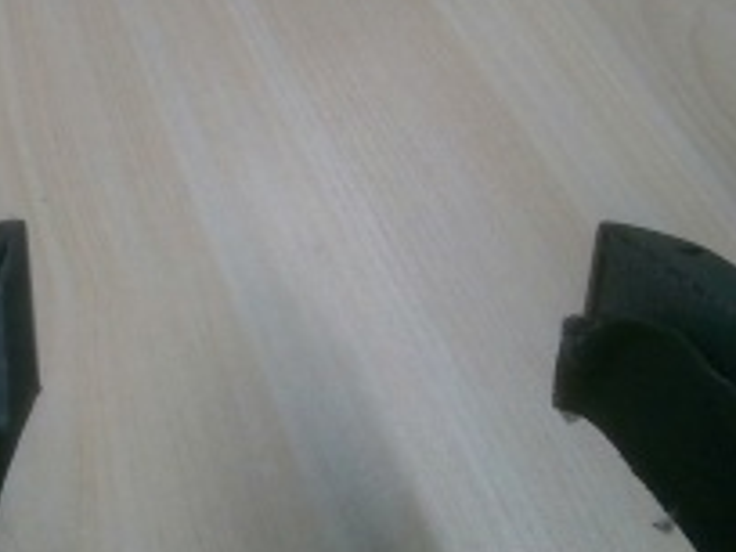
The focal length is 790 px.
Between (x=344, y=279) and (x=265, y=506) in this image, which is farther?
(x=344, y=279)

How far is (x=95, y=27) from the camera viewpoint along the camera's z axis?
0.637ft

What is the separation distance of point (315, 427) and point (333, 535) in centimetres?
2.0

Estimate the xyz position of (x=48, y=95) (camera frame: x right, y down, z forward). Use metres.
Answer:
(-0.079, -0.044, 0.182)

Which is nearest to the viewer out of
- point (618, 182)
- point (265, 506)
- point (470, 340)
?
point (265, 506)

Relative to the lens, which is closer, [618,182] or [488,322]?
[488,322]

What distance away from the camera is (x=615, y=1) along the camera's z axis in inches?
8.60

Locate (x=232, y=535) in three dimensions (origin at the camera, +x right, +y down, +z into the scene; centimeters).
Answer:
(-2.4, 4.6, 14.2)

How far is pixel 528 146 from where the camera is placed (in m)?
0.192

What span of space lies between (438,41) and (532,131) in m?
0.035

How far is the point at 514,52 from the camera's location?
20.6 cm

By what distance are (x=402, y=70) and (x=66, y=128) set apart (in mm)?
85

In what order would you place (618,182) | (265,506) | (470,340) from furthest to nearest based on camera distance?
(618,182) > (470,340) > (265,506)

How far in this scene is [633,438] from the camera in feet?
0.312

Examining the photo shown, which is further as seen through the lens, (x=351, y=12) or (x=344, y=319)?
(x=351, y=12)

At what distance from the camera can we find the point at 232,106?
187 millimetres

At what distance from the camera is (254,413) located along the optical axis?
15.3 centimetres

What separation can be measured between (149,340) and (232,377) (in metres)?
0.019

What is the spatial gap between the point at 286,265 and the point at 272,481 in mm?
46

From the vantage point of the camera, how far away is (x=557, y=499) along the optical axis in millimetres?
153

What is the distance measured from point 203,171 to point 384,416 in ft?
0.224

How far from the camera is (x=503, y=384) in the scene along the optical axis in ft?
0.533

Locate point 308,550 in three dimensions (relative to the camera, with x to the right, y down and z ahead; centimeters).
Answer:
(-1.1, 4.8, 14.3)
